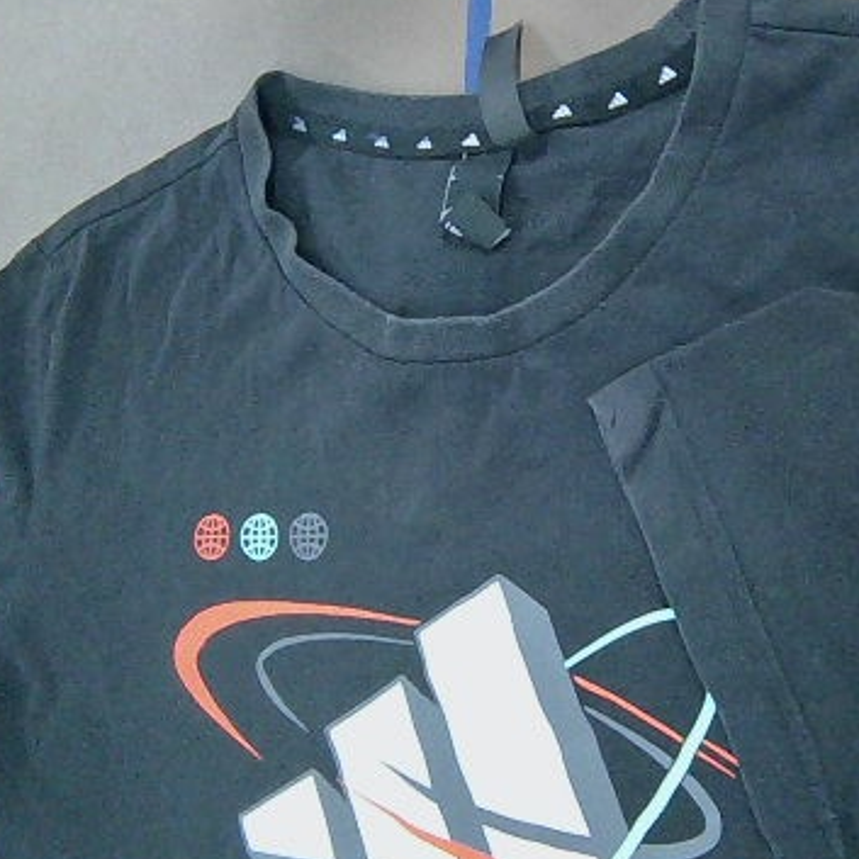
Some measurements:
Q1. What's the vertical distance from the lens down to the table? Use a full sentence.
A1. The lens's height over the table is 34.1 cm.

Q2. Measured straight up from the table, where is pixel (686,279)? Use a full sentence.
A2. Measured up from the table, pixel (686,279) is at 0.0 cm.

